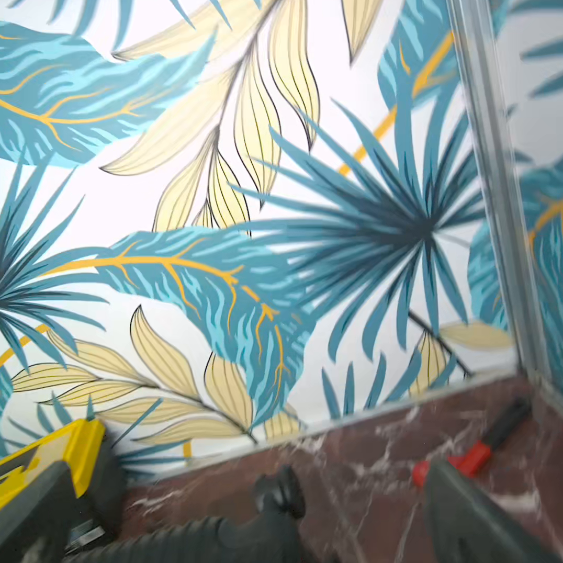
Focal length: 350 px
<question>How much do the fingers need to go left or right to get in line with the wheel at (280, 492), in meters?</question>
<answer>0.032 meters to the right</answer>
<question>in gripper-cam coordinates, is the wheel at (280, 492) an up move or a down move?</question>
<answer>Down</answer>
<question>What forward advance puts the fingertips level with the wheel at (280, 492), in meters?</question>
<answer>0.170 meters</answer>
